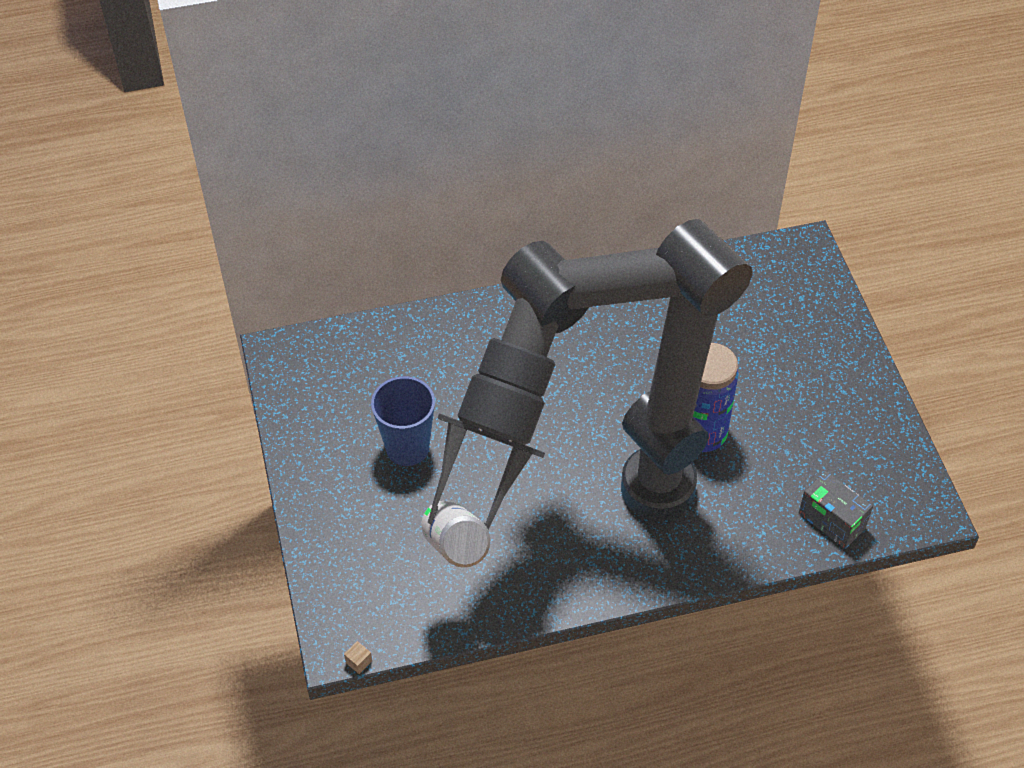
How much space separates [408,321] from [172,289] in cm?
104.6

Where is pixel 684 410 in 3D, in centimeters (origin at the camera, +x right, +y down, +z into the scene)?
(19.0, 2.9, 178.7)

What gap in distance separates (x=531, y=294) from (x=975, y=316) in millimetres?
1535

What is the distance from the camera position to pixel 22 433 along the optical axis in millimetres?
2838

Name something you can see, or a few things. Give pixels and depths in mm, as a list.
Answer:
- cup [404,410]: 1980 mm
- block [358,657]: 1806 mm

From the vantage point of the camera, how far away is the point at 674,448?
5.944ft

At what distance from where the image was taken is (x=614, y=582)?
1884 mm

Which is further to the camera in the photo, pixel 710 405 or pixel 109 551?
pixel 109 551

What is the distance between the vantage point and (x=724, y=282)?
1613 mm

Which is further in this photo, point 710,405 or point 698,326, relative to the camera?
point 710,405

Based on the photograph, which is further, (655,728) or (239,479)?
(239,479)

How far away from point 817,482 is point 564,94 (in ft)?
2.004

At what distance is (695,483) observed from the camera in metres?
1.925

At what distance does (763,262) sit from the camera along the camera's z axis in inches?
85.35

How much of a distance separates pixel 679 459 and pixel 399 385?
35.1 cm

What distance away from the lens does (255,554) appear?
2692 millimetres

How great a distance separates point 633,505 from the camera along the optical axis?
192.6cm

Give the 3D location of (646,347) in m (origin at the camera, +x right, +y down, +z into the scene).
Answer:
(0.172, -0.047, 2.085)
